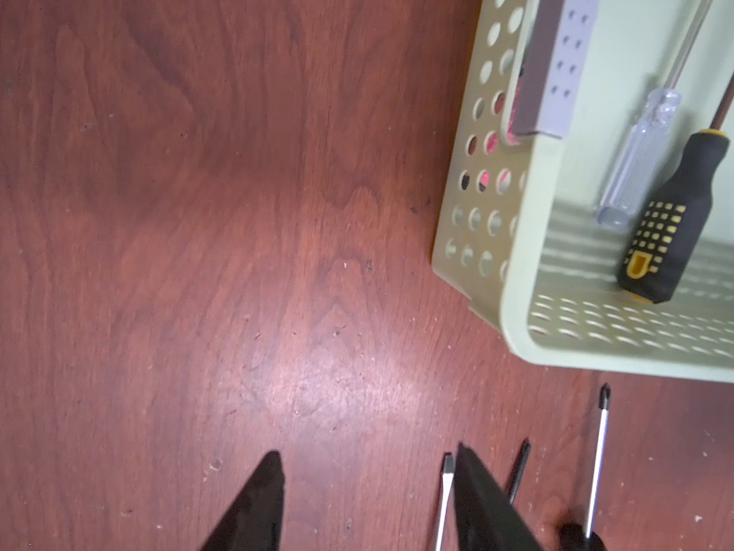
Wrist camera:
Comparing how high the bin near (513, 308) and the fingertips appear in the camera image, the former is higher.
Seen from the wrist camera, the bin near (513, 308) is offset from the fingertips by 0.043 metres right.
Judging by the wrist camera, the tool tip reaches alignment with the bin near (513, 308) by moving up.
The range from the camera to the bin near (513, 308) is 0.117 metres.
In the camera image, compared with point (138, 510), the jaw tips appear higher.
